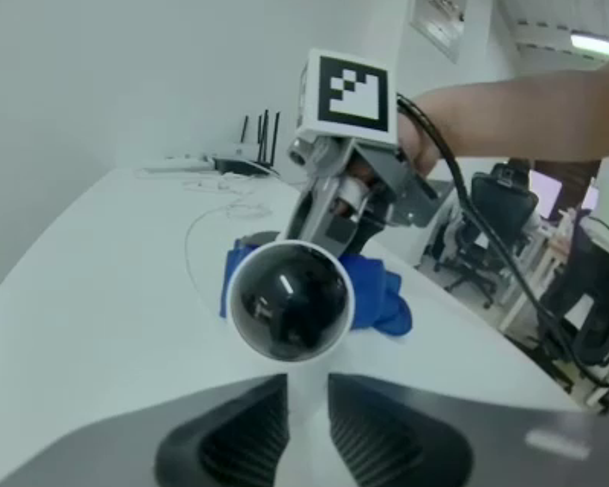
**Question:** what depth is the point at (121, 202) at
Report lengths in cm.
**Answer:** Approximately 42.0 cm.

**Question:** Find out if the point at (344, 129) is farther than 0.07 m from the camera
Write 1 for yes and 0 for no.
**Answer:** 1

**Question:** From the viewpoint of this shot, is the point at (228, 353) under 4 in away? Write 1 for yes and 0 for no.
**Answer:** 0

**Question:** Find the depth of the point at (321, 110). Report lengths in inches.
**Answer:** Looks like 5.3 in.

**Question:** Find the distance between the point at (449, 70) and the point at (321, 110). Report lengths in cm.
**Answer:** It's about 148.7 cm.

